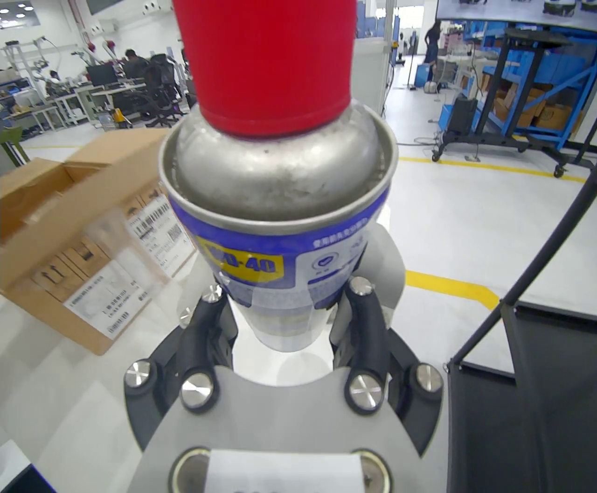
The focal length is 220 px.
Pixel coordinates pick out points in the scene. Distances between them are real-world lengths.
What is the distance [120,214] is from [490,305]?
1.426 metres

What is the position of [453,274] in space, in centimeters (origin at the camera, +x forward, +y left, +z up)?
(115.2, -86.0, -19.4)

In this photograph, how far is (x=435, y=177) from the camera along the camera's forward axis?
185.6 centimetres

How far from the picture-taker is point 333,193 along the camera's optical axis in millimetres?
53

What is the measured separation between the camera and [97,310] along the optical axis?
27.6 centimetres

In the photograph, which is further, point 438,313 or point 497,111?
point 497,111

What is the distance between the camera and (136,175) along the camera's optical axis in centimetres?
27.2

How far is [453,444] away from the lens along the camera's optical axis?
602mm

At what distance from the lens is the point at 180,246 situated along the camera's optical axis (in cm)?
39.2

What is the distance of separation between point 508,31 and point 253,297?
2629 millimetres

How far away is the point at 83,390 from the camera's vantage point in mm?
263

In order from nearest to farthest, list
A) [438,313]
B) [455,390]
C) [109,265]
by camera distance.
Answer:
1. [109,265]
2. [455,390]
3. [438,313]

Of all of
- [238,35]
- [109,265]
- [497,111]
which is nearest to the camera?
[238,35]

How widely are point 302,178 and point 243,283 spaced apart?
38 millimetres

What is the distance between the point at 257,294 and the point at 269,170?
4.2 cm

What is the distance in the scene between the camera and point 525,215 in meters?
1.398

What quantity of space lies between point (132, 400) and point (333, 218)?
0.260 ft

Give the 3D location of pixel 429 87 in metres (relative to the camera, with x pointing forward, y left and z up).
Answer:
(4.031, -2.628, 2.877)

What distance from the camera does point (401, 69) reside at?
4.633 meters

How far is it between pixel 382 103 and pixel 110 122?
4028 mm

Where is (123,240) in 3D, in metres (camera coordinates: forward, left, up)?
(0.292, 0.227, -0.003)

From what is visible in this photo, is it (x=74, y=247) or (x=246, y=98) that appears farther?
(x=74, y=247)

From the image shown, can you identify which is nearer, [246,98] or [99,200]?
[246,98]
